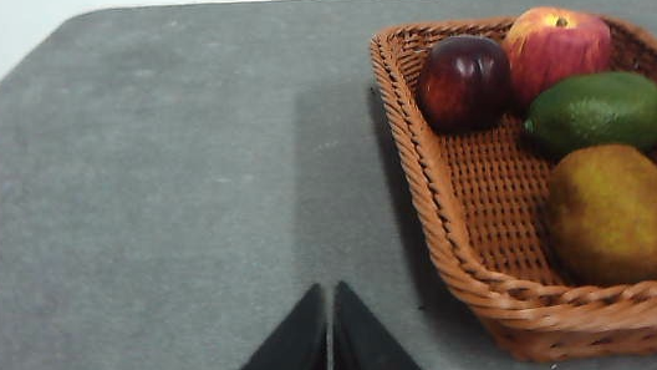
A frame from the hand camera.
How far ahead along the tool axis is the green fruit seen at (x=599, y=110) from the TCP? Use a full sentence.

Measured along the approach axis, the fingertips are short of the green fruit seen at (x=599, y=110) by 21.1 cm.

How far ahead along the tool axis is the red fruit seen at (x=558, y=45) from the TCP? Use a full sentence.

Measured along the approach axis, the fingertips are short of the red fruit seen at (x=558, y=45) by 26.2 cm.

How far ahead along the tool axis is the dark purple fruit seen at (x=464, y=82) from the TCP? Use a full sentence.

Measured along the approach axis, the fingertips are short of the dark purple fruit seen at (x=464, y=82) by 25.0 cm.

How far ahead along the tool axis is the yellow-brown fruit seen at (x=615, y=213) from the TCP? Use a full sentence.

Measured along the approach axis, the fingertips are short of the yellow-brown fruit seen at (x=615, y=213) by 12.0 cm.

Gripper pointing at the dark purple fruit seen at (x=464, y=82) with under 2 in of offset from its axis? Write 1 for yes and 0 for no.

0

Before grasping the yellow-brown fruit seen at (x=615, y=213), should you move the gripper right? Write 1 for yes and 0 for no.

1

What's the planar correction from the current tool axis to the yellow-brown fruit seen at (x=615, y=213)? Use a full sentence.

In the end effector's frame, pointing the fingers straight at the yellow-brown fruit seen at (x=615, y=213) calls for a shift of 12.4 cm to the right and 3.6 cm down.

